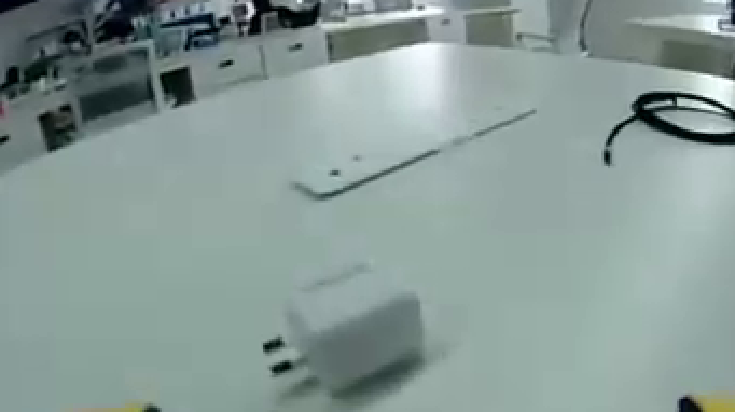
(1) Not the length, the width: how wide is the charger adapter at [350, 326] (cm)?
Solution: 4.4 centimetres
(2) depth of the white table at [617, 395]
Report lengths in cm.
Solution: 15.4 centimetres
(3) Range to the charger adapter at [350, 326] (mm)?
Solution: 162 millimetres
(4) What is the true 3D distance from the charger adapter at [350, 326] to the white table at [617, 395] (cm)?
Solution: 10.8 centimetres
